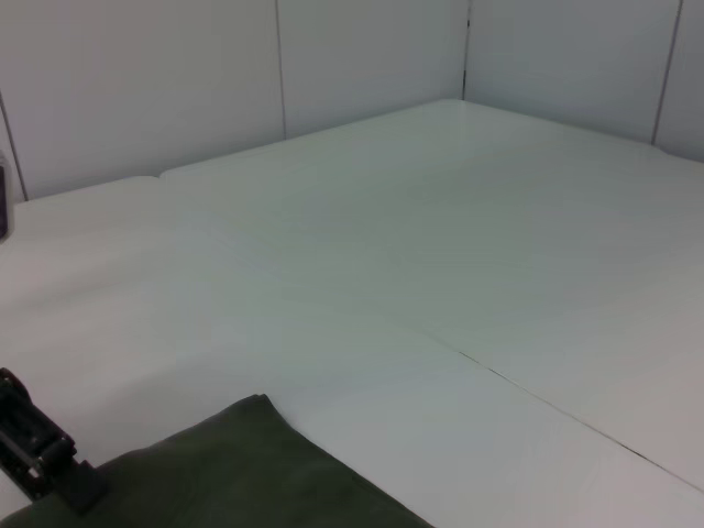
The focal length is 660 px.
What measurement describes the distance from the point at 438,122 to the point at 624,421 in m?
0.737

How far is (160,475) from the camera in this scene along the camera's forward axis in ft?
1.350

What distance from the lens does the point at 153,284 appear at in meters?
0.632

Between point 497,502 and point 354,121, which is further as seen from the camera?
point 354,121

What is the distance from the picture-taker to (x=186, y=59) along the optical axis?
90.3 centimetres

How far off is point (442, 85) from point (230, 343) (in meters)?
0.809

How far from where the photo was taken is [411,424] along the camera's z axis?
0.449 meters

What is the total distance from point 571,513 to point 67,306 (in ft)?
1.476

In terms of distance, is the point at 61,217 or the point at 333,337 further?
the point at 61,217

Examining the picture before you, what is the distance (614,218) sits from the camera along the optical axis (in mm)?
751

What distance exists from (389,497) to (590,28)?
829 millimetres

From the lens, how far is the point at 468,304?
1.938ft

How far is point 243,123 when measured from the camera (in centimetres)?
99.5

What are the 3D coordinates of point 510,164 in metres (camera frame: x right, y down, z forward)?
(0.210, -0.140, 0.918)

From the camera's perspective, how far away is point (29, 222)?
0.769 m

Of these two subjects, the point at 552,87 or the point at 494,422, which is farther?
the point at 552,87

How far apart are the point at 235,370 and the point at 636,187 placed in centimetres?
57.4

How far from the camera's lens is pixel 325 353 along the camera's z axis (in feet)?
1.723

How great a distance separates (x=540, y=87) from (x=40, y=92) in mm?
735

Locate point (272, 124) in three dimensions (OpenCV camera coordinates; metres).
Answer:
(-0.132, -0.217, 1.025)

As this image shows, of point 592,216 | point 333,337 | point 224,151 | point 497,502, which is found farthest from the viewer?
point 224,151

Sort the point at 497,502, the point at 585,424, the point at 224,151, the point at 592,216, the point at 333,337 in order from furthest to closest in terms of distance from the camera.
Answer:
the point at 224,151
the point at 592,216
the point at 333,337
the point at 585,424
the point at 497,502

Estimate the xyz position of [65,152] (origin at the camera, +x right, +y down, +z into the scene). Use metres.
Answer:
(-0.373, -0.145, 0.857)
